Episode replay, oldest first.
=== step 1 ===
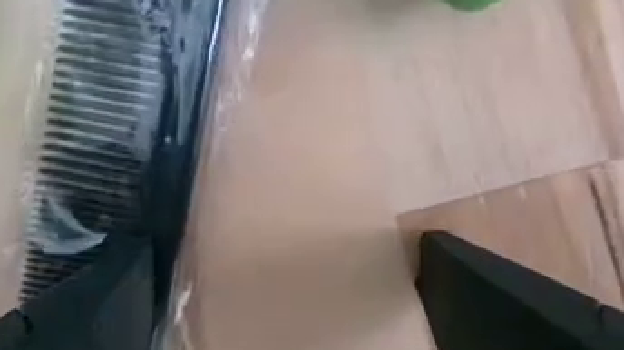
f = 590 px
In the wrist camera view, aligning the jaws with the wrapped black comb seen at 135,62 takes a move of 2.6 cm left and 3.8 cm up.
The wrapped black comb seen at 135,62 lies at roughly 8.6 cm from the camera.
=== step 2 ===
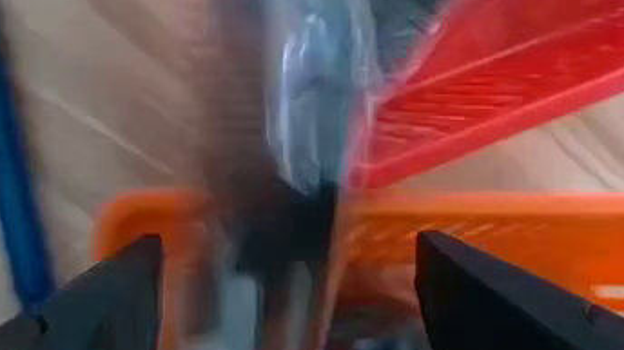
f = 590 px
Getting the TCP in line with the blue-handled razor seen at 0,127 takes 7.2 cm left and 0.9 cm up.
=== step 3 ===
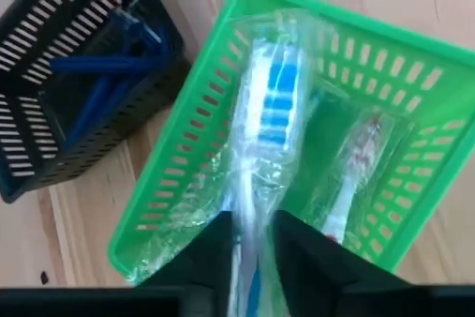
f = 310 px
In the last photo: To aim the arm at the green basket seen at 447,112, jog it 7.6 cm right and 3.5 cm up.
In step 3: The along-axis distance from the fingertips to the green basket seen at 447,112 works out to 2.4 cm.
